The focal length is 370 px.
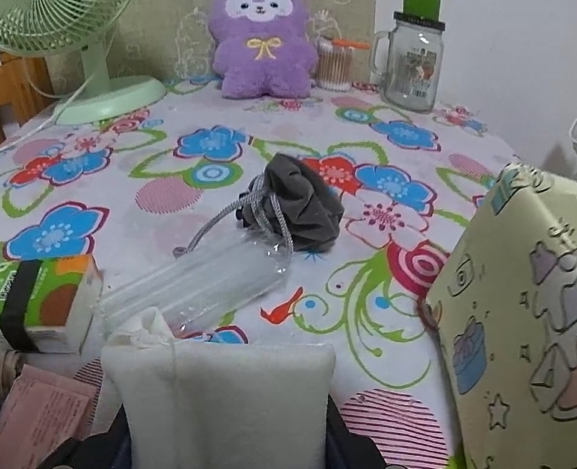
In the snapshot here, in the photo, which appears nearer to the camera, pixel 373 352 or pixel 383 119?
pixel 373 352

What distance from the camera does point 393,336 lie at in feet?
0.61

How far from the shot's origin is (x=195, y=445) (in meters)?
0.09

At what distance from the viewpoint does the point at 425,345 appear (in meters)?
0.18

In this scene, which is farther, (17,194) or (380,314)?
(17,194)

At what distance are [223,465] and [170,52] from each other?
62.7 centimetres

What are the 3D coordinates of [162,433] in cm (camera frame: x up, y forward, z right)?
(-5.6, 8.9, -3.5)

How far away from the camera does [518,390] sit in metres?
0.10

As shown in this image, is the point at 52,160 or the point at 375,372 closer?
the point at 375,372

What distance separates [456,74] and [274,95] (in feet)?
1.19

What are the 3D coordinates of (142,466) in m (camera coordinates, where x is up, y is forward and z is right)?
(-0.064, 0.084, -0.040)

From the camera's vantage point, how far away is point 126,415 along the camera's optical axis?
91 millimetres

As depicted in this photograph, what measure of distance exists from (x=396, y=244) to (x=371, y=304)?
6.0 centimetres

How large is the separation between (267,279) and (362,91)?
44.6 centimetres

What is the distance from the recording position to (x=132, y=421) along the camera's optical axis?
0.293ft

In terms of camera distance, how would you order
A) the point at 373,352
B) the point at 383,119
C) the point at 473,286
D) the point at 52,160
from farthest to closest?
the point at 383,119, the point at 52,160, the point at 373,352, the point at 473,286

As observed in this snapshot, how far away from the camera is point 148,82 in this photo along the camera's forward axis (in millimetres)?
490

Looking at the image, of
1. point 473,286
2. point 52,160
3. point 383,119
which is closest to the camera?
point 473,286

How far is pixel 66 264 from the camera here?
177 mm

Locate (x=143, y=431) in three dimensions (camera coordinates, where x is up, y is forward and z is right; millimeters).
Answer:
(-55, 88, -40)

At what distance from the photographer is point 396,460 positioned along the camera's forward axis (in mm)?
132

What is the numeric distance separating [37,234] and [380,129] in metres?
0.36
